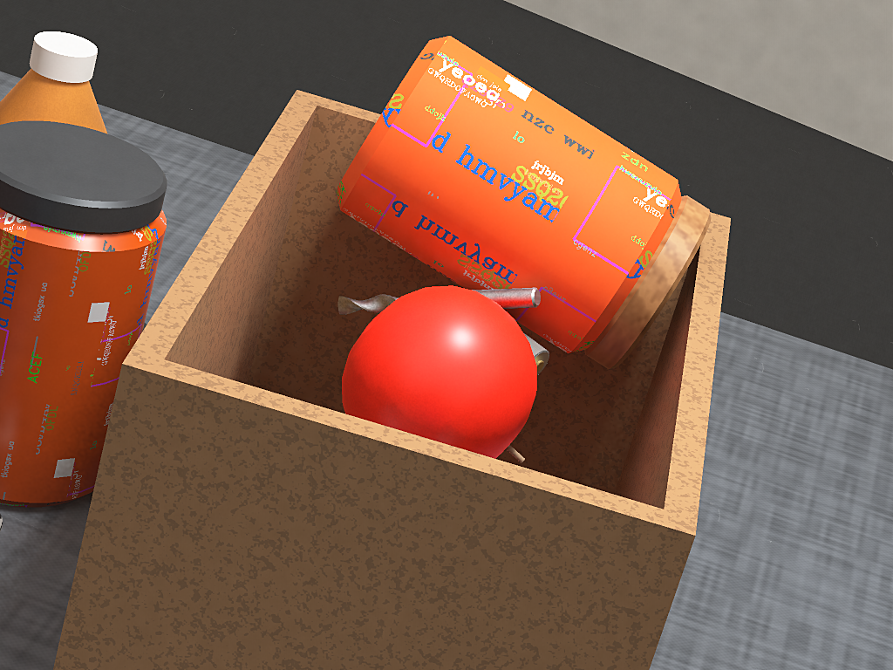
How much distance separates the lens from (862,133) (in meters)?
3.81

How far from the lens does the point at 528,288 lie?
40.44 inches

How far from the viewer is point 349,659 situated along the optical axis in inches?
34.66

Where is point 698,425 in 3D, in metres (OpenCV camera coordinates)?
(0.092, 0.033, 0.919)

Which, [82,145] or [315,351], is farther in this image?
[315,351]

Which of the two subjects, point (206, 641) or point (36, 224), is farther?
point (36, 224)

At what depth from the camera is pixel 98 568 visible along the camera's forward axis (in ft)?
2.89

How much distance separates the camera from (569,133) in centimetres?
103.7

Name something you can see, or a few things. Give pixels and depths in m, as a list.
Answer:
- jar (524, 202): 1.021 m

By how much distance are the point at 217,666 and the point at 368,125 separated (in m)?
0.31

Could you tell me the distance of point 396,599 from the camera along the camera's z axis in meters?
0.87

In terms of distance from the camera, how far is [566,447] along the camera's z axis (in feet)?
3.80

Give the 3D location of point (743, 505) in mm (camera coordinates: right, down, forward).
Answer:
(147, 84, 1251)

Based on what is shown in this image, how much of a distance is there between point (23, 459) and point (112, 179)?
124 millimetres

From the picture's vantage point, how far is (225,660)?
0.89 metres

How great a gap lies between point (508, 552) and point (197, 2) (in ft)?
9.41

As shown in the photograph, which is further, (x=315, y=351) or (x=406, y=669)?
(x=315, y=351)

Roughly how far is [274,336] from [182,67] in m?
2.28
